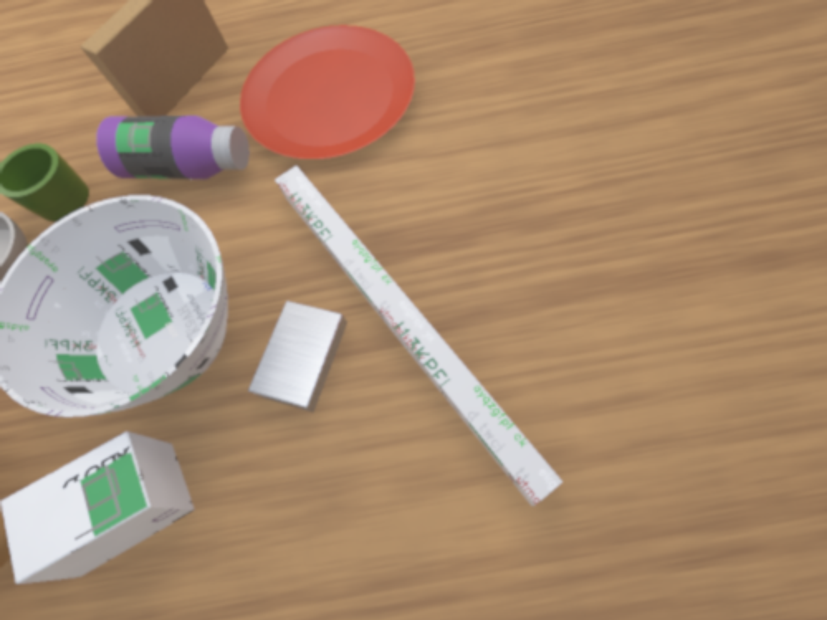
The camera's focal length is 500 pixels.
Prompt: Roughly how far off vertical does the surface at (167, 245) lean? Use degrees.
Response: 25

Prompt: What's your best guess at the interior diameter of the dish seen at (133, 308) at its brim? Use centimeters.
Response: 13.1

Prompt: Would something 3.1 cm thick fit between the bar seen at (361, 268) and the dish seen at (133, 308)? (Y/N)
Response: Y

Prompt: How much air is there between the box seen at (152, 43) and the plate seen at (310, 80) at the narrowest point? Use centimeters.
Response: 4.5

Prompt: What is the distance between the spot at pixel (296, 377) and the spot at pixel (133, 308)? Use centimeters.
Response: 13.5

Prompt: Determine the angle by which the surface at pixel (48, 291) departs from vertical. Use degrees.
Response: 22

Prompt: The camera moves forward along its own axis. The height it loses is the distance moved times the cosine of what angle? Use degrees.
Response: 25

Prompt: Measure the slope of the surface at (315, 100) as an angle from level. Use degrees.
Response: 0

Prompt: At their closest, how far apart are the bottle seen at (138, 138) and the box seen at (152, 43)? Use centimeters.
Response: 1.8

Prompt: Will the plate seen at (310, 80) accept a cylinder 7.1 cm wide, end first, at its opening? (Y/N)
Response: Y

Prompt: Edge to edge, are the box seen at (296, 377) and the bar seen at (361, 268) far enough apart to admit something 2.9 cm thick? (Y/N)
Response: N

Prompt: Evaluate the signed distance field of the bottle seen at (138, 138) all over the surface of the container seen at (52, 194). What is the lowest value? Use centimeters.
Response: 2.9

